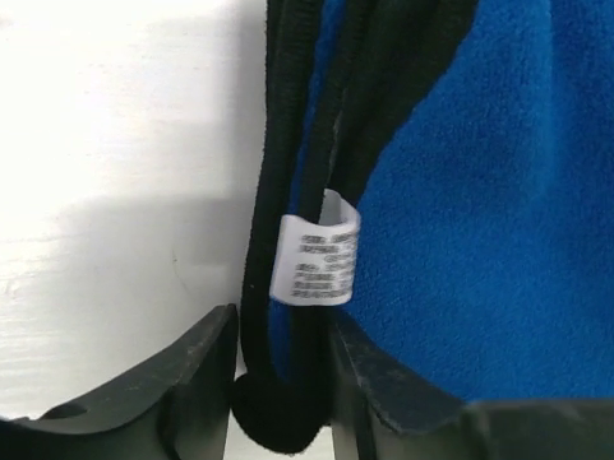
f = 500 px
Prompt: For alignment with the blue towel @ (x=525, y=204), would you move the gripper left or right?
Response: Right.

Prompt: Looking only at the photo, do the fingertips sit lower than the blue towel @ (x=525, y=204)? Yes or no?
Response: Yes.

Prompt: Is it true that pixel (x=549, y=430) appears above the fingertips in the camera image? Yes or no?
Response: No.

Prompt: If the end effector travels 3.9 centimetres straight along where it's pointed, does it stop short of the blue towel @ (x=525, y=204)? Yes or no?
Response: No.

